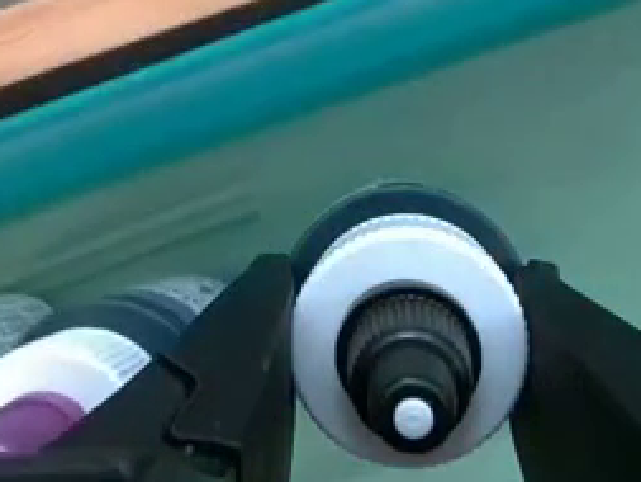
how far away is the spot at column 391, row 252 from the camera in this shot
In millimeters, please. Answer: Approx. 91 mm
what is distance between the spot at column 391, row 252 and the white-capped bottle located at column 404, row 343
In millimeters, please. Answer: Approx. 11 mm
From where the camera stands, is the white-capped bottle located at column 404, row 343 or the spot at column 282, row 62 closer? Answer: The white-capped bottle located at column 404, row 343
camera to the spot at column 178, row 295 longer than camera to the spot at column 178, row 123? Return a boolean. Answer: False
